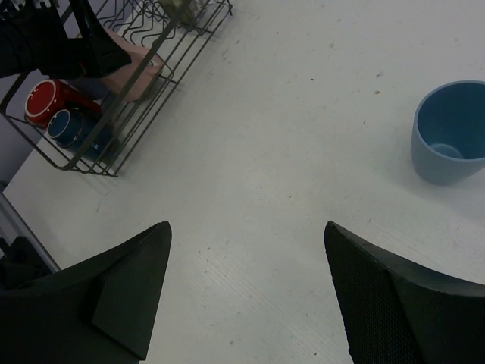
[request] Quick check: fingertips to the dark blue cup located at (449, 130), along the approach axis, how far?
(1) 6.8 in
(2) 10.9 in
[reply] 1
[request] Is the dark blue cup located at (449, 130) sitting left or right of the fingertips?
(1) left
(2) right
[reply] 2
